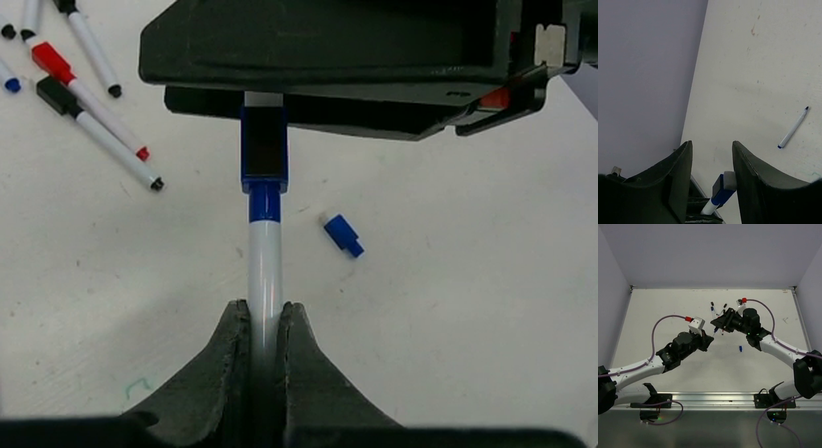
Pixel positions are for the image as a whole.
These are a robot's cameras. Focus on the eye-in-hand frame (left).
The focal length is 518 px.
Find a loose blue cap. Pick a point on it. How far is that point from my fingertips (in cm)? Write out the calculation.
Where the fingertips would meet: at (278, 314), depth ≈ 14.8 cm
Loose blue cap: at (343, 235), depth ≈ 37.5 cm
Ahead = object depth - fingertip depth = 37.5 - 14.8 = 22.7 cm
Right of the fingertips ≈ 3.4 cm
Down from the fingertips ≈ -1.9 cm
Straight-line distance = sqrt(ahead^2 + right^2 + down^2) = sqrt(22.7^2 + 3.4^2 + (-1.9)^2) = 23.0 cm
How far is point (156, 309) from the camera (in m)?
0.312
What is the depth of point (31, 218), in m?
0.306
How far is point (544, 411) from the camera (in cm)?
39.1
